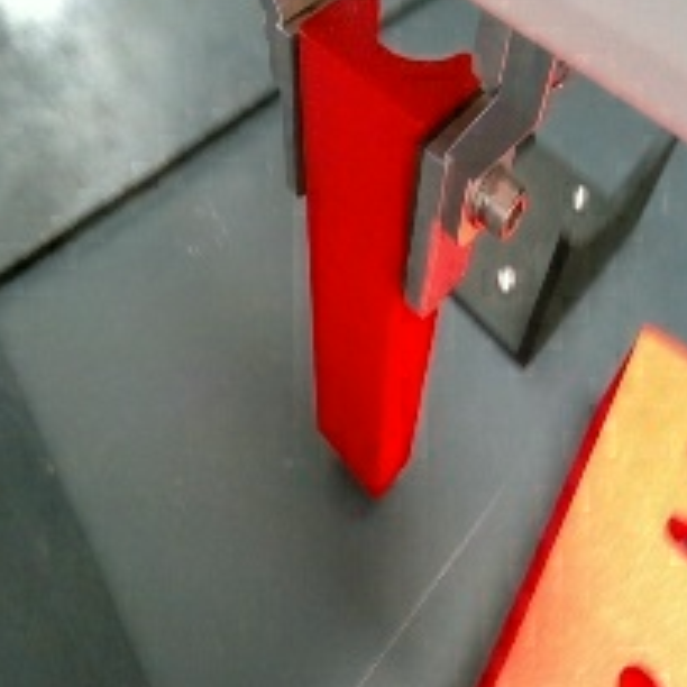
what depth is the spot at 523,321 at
28.9 cm.
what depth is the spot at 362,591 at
23.1 cm.
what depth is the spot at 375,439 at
19.9 cm.
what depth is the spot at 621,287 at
31.0 cm.
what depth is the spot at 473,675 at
21.7 cm.
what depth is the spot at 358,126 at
12.9 cm.
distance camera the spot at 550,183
33.8 cm.
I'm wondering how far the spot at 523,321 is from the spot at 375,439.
13.0 cm.
